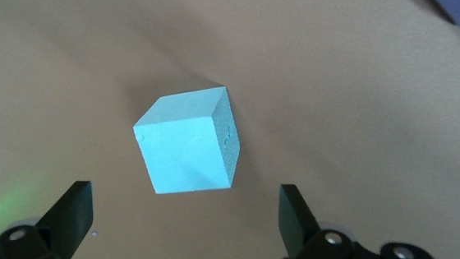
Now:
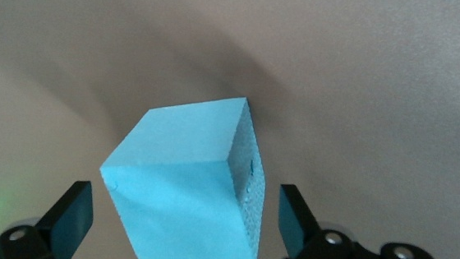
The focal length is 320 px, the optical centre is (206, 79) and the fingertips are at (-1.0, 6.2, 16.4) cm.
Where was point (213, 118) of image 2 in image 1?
[203, 98]
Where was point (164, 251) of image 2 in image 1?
[173, 182]
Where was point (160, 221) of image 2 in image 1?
[171, 161]
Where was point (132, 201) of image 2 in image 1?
[153, 149]
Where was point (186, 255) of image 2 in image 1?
[188, 184]
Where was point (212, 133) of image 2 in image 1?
[203, 107]
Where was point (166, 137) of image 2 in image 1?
[173, 111]
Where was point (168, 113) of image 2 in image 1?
[174, 97]
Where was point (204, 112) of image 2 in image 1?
[197, 95]
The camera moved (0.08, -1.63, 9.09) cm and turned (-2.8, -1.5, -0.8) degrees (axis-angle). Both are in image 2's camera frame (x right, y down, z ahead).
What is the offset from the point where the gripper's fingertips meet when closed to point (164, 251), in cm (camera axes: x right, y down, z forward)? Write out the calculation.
Same point in image 1: (173, 182)
Lens distortion: small
Corrected for the turn = (173, 182) rotated by (2.8, 1.5, 0.8) degrees = (181, 164)
Parallax in y = 164 - 251 = -87 px
Pixels from centre = 164 - 79 = 85 px
Depth = (focal length * move down - pixels from centre * move ahead) / parallax = (320 * (-1.63) - 85 * 9.09) / (-87) = (-521.6 - 772.65) / (-87) = -1294.25 / (-87) = 14.9 cm
Right of the camera = (x - centre x) * depth / focal length = (164 - 206) * 14.9 / 320 = -2.0 cm
Down from the camera = (y - centre y) * depth / focal length = (251 - 79) * 14.9 / 320 = 8.0 cm
From the fingertips = (right, down, depth) - fingertips = (-2.0, 8.0, 14.9) - (-1.0, 6.2, 16.4) = (-1.0, 1.8, -1.5) cm
Would the fingertips close on that exact spot? maybe
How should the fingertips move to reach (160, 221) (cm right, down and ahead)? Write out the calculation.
Same point in image 1: (171, 161)
Lens distortion: small
Corrected for the turn = (171, 161) rotated by (2.8, 1.5, 0.8) degrees = (179, 144)
Parallax in y = 144 - 221 = -77 px
Pixels from centre = 144 - 79 = 65 px
Depth = (focal length * move down - pixels from centre * move ahead) / parallax = (320 * (-1.63) - 65 * 9.09) / (-77) = (-521.6 - 590.85) / (-77) = -1112.45 / (-77) = 14.4 cm
Right of the camera = (x - centre x) * depth / focal length = (160 - 206) * 14.4 / 320 = -2.1 cm
Down from the camera = (y - centre y) * depth / focal length = (221 - 79) * 14.4 / 320 = 6.4 cm
From the fingertips = (right, down, depth) - fingertips = (-2.1, 6.4, 14.4) - (-1.0, 6.2, 16.4) = (-1.1, 0.2, -2.0) cm
Would the fingertips close on that exact spot? yes
